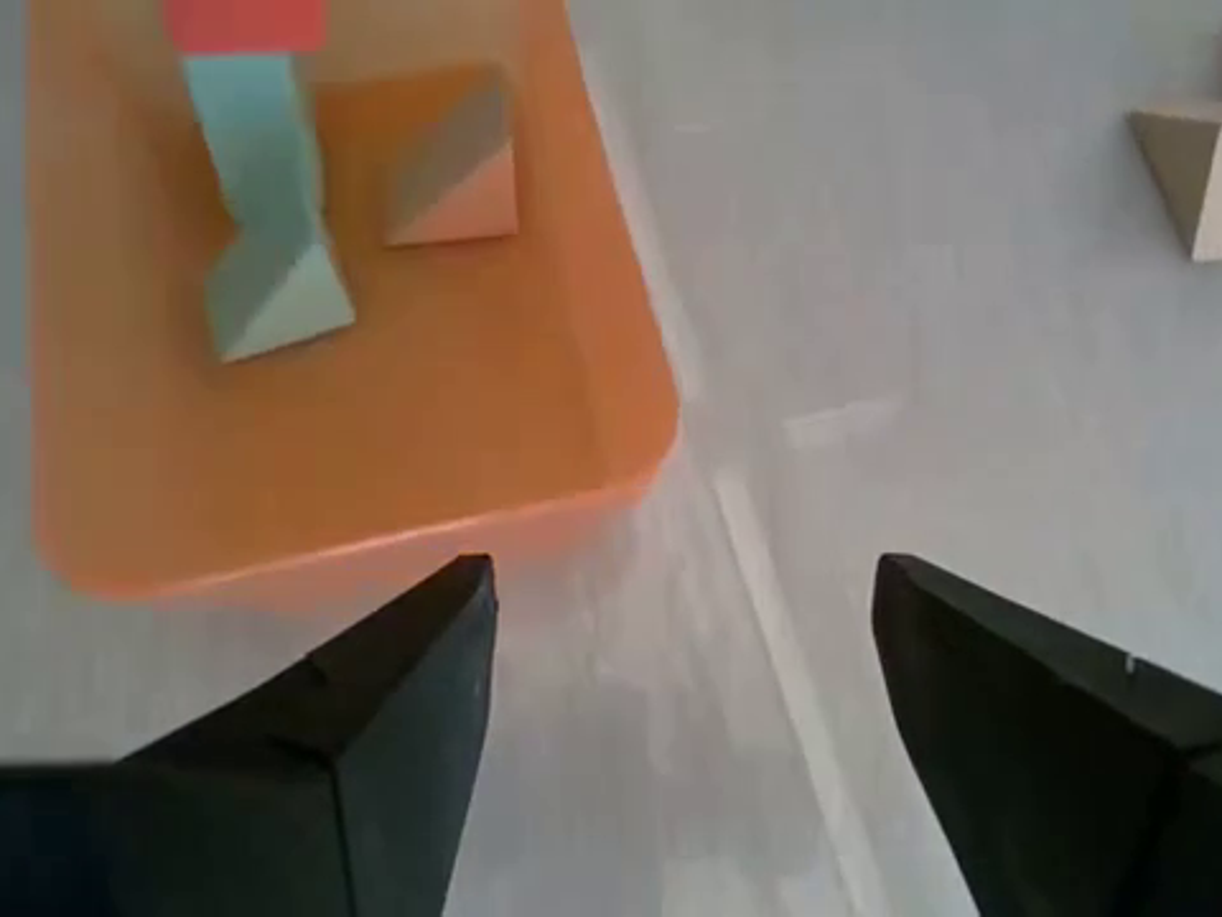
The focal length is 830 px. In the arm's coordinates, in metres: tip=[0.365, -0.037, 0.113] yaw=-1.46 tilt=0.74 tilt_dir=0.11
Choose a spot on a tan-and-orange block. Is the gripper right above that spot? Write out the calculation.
Tan-and-orange block: at (451, 159)
Where the gripper would land: (639, 697)
Gap right in the image ≈ -0.053 m
Gap up in the image ≈ 0.143 m
Image right, in the arm's axes = (cos(yaw), sin(yaw)) = (cos(-1.46), sin(-1.46)) = (0.111, -0.994)
Image up, in the arm's axes = (-sin(yaw), cos(yaw)) = (0.994, 0.111)
Move = gap right × image right + gap up × image up = -0.053 × (0.111, -0.994) + 0.143 × (0.994, 0.111) = (0.136, 0.069) m
Target = tip + move = (0.365, -0.037) + (0.136, 0.069) = (0.501, 0.032) m
Length of the move = √(0.136² + 0.069²) = 0.153 m
Lined up (within 0.02 m)? 0.153 ≥ 0.02, so no
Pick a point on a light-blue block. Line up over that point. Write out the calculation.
Light-blue block: at (263, 184)
Where the gripper would land: (639, 697)
Gap right in the image ≈ -0.112 m
Gap up in the image ≈ 0.144 m
Image right, in the arm's axes = (cos(yaw), sin(yaw)) = (cos(-1.46), sin(-1.46)) = (0.111, -0.994)
Image up, in the arm's axes = (-sin(yaw), cos(yaw)) = (0.994, 0.111)
Move = gap right × image right + gap up × image up = -0.112 × (0.111, -0.994) + 0.144 × (0.994, 0.111) = (0.131, 0.127) m
Target = tip + move = (0.365, -0.037) + (0.131, 0.127) = (0.496, 0.090) m
Length of the move = √(0.131² + 0.127²) = 0.182 m
Lined up before the move (within 0.02 m)? 0.182 ≥ 0.02, so no
